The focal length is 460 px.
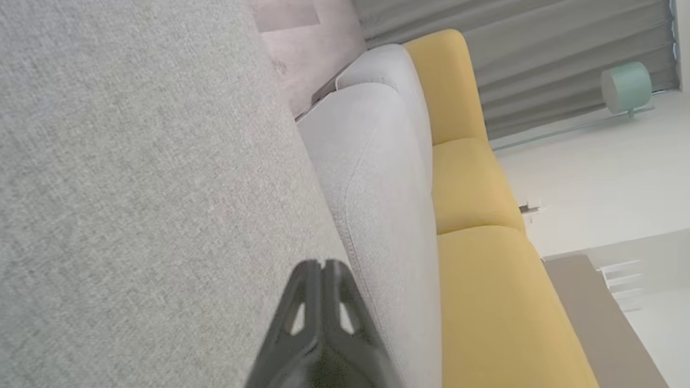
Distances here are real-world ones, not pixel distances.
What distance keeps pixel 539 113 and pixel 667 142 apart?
108.4 centimetres

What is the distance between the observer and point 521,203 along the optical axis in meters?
2.516

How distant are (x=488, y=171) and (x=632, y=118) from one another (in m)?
1.636

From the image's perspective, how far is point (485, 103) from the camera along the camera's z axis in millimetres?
3650

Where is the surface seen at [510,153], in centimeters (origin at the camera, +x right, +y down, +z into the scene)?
(114.9, -27.1, 331.3)

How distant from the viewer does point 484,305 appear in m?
1.269

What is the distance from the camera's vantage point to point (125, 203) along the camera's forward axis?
0.160m

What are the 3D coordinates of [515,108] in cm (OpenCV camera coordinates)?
(128.8, -63.8, 364.3)

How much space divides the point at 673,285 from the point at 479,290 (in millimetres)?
1126

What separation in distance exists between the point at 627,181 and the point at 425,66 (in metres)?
1.234

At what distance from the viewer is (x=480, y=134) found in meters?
2.845

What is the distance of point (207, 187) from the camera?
21.2 centimetres

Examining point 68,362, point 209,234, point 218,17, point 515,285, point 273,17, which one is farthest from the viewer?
point 273,17

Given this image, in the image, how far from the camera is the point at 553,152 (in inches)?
121.35

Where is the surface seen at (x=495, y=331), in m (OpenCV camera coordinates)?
(0.379, 0.347, 1.155)

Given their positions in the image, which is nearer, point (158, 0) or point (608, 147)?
point (158, 0)

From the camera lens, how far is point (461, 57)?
2779 mm

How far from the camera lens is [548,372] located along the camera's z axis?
3.246 feet

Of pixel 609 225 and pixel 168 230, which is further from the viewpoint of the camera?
pixel 609 225

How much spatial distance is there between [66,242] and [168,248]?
0.045m

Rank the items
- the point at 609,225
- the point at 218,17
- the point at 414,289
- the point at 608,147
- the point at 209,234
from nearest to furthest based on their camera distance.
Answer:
the point at 209,234 < the point at 218,17 < the point at 414,289 < the point at 609,225 < the point at 608,147

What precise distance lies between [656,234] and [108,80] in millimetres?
2163

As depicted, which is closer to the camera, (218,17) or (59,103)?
(59,103)
